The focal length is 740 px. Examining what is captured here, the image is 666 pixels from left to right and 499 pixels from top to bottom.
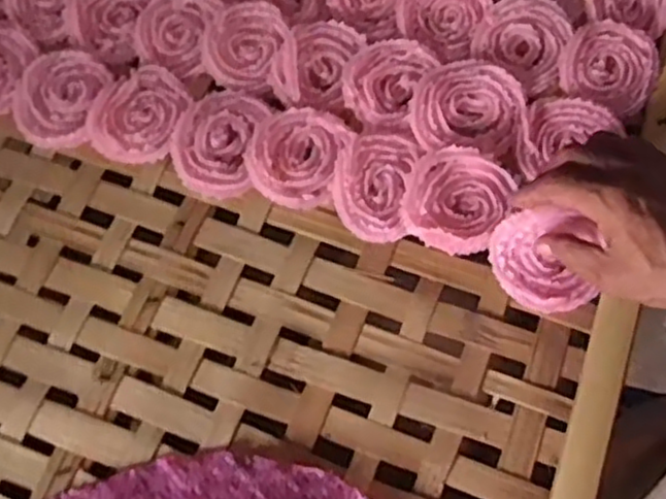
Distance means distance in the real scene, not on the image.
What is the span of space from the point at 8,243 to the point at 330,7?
0.280 meters

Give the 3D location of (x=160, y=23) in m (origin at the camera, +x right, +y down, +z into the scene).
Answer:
(-0.130, -0.173, 0.573)

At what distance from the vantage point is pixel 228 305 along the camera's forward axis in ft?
1.711

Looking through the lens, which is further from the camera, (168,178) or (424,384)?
(168,178)

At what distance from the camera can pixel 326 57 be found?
549 millimetres

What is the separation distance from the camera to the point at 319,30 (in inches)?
21.67

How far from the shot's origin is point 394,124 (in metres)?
0.525

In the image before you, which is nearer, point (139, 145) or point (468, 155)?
point (468, 155)

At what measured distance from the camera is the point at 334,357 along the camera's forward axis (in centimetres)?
49.9

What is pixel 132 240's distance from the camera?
542 millimetres

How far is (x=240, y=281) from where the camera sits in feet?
1.720

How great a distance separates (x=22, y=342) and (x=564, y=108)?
1.306 feet

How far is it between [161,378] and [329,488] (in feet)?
0.431

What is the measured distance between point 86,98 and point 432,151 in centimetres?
25.6

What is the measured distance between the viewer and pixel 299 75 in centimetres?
54.3

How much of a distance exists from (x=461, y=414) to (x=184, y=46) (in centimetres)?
33.3

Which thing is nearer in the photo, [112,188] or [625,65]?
[625,65]

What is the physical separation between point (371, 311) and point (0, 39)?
0.352 m

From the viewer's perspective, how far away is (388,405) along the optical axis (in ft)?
1.592

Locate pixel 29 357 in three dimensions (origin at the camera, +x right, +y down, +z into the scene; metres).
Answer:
(-0.194, 0.067, 0.534)

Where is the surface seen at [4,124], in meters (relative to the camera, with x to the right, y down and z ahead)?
(-0.236, -0.094, 0.578)
